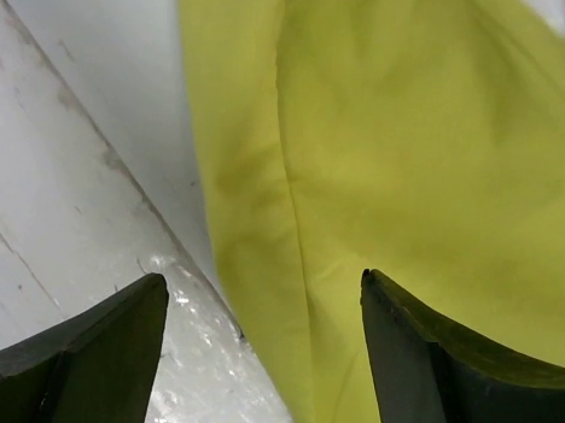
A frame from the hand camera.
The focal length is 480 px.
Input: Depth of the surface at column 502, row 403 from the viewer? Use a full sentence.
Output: The z-distance from the camera to the surface at column 502, row 403 is 54 millimeters.
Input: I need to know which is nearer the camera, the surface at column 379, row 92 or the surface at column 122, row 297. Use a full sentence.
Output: Between the surface at column 122, row 297 and the surface at column 379, row 92, the nearer to the camera turns out to be the surface at column 122, row 297.
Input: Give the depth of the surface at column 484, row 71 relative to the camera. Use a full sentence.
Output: Looking through the camera, the surface at column 484, row 71 is about 221 millimeters away.
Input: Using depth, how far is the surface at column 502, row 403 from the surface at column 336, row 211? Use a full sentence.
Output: In the real scene, the surface at column 502, row 403 and the surface at column 336, row 211 are separated by 193 millimeters, point to point.
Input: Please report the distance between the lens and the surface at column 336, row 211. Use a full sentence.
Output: The estimated depth of the surface at column 336, row 211 from the camera is 246 millimeters.
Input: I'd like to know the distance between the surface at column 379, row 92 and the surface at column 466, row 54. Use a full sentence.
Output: Measured point to point, the surface at column 379, row 92 and the surface at column 466, row 54 are 42 millimeters apart.
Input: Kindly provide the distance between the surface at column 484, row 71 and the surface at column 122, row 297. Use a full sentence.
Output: As the crow flies, the surface at column 484, row 71 to the surface at column 122, row 297 is 189 millimeters.
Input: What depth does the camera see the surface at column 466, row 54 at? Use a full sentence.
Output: From the lens, the surface at column 466, row 54 is about 221 millimeters away.
